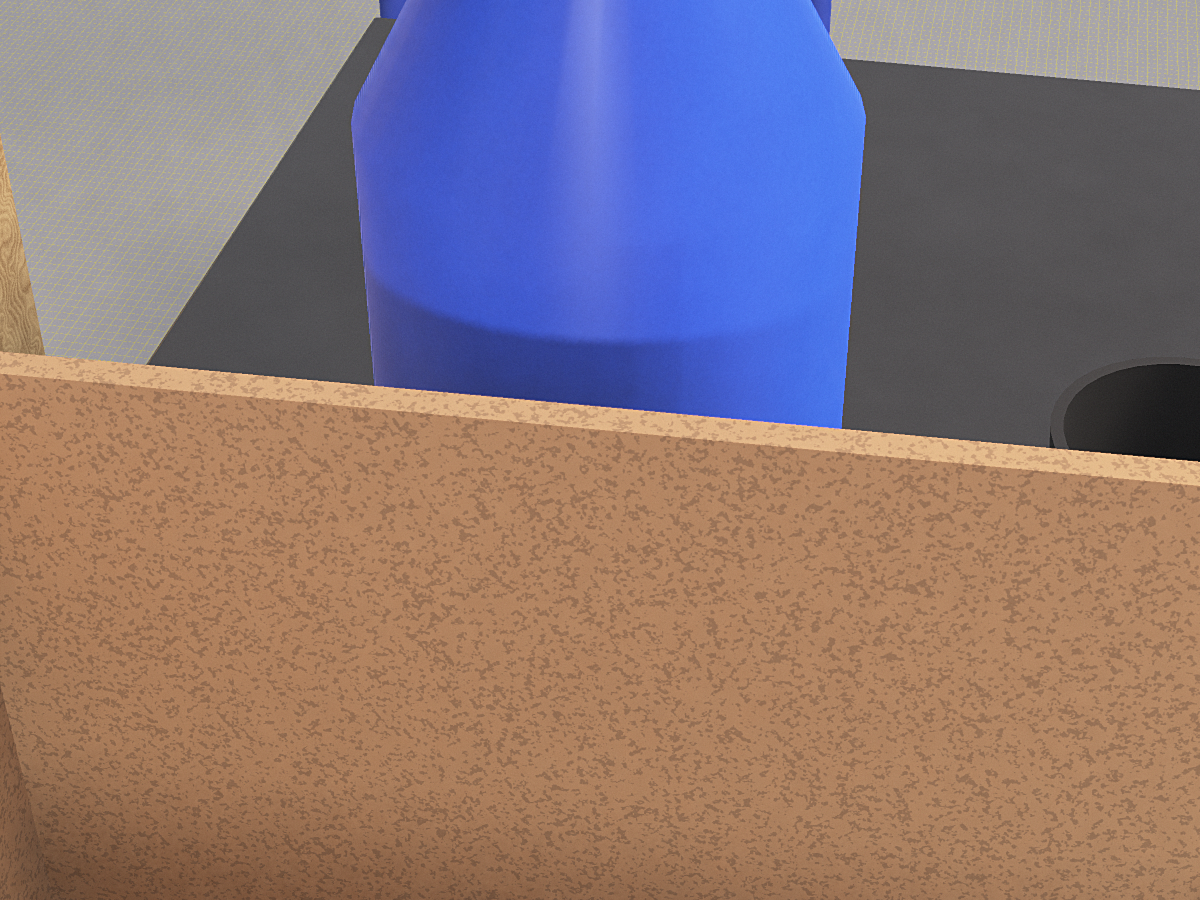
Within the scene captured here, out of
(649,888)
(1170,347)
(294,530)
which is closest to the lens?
(294,530)

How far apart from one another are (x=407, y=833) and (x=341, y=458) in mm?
83

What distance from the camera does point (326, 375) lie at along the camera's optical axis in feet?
2.297

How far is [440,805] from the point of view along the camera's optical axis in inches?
14.34

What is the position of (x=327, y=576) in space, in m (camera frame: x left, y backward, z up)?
(0.044, -0.336, -0.020)

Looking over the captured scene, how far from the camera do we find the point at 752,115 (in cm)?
32.9

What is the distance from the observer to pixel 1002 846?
0.348m

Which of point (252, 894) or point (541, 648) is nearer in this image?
point (541, 648)

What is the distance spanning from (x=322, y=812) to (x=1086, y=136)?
54.7 cm

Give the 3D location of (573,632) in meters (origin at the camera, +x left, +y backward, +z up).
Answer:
(0.004, -0.334, -0.029)

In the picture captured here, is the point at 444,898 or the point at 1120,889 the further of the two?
the point at 444,898

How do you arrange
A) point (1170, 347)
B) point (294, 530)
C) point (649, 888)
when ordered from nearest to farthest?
point (294, 530), point (649, 888), point (1170, 347)

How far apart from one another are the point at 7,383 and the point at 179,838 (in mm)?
101

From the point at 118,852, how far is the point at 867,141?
51.6cm

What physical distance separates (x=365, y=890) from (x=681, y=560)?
0.338 ft

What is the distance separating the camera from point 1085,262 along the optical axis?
0.752 meters

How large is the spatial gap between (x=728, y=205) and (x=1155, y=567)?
0.085 meters

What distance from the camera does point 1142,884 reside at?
0.348 meters

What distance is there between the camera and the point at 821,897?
363mm

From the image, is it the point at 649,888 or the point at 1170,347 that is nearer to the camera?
the point at 649,888

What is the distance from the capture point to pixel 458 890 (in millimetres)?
377

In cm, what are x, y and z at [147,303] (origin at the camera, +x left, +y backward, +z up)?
(52.8, -245.2, 17.1)

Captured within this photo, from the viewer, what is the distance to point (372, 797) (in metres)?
0.366
